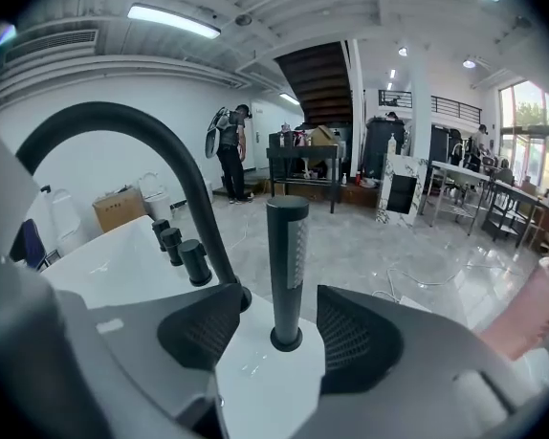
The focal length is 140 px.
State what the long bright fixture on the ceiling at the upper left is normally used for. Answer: It is used to light up the room.
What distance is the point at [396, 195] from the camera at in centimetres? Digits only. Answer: 131
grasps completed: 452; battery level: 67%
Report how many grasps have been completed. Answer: 452 grasps
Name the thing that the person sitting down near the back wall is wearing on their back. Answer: The person near the back wall is standing, not sitting, and appears to be wearing a backpack.
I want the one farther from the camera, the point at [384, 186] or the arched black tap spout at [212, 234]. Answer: point at [384, 186]
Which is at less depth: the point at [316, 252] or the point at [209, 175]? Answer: point at [316, 252]
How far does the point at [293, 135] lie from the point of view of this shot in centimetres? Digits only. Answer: 226
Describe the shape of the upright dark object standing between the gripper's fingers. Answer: A tall, narrow cylinder.
